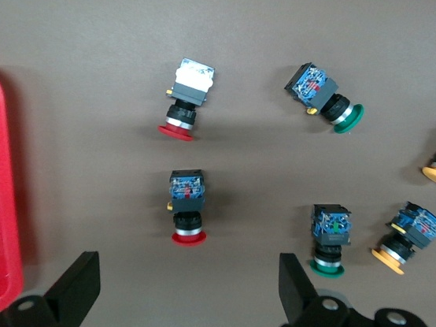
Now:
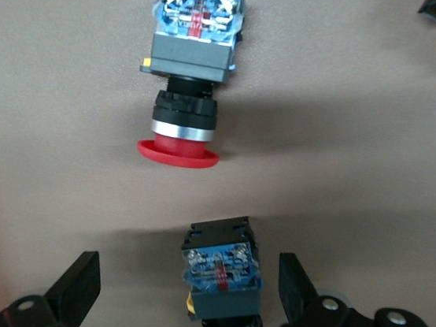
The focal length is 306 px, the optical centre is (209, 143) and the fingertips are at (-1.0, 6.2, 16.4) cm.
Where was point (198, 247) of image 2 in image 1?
[178, 176]
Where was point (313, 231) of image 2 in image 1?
[229, 180]
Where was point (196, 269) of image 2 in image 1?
[176, 187]
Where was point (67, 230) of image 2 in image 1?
[106, 169]
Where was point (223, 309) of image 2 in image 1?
[185, 207]
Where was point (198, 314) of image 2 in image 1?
[174, 210]
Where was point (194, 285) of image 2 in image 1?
[174, 195]
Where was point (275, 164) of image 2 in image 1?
[216, 145]
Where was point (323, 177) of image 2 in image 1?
[236, 154]
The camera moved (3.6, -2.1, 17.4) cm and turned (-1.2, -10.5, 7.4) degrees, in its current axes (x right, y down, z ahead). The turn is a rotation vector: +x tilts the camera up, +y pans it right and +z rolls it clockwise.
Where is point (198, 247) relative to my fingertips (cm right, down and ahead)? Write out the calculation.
Same point in image 1: (178, 176)
Lens distortion: small
With the camera's turn undone = (178, 176) rotated by (1.2, 10.5, -7.4) degrees = (238, 170)
Parallax in y = 170 - 247 = -77 px
Pixels from centre = 170 - 143 = 27 px
Depth = (focal length · move down - pixels from centre · move ahead) / parallax = (306 · (-2.1) - 27 · 17.4) / (-77) = (-642.6 - 469.8) / (-77) = -1112.4 / (-77) = 14.4 cm
Right of the camera = (x - centre x) · depth / focal length = (198 - 209) · 14.4 / 306 = -0.5 cm
Down from the camera = (y - centre y) · depth / focal length = (247 - 143) · 14.4 / 306 = 4.9 cm
Offset = (right, down, depth) - fingertips = (-0.5, 4.9, 14.4) - (-1.0, 6.2, 16.4) = (0.5, -1.3, -2.0) cm
Would the fingertips close on that exact spot? maybe
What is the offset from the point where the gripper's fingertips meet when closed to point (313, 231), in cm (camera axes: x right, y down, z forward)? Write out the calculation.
Same point in image 1: (229, 180)
Lens distortion: small
With the camera's turn undone = (229, 180) rotated by (1.2, 10.5, -7.4) degrees = (291, 168)
Parallax in y = 168 - 231 = -63 px
Pixels from centre = 168 - 143 = 25 px
Depth = (focal length · move down - pixels from centre · move ahead) / parallax = (306 · (-2.1) - 25 · 17.4) / (-63) = (-642.6 - 435) / (-63) = -1077.6 / (-63) = 17.1 cm
Right of the camera = (x - centre x) · depth / focal length = (313 - 209) · 17.1 / 306 = 5.8 cm
Down from the camera = (y - centre y) · depth / focal length = (231 - 143) · 17.1 / 306 = 4.9 cm
Offset = (right, down, depth) - fingertips = (5.8, 4.9, 17.1) - (-1.0, 6.2, 16.4) = (6.8, -1.3, 0.7) cm
Would the fingertips close on that exact spot? no
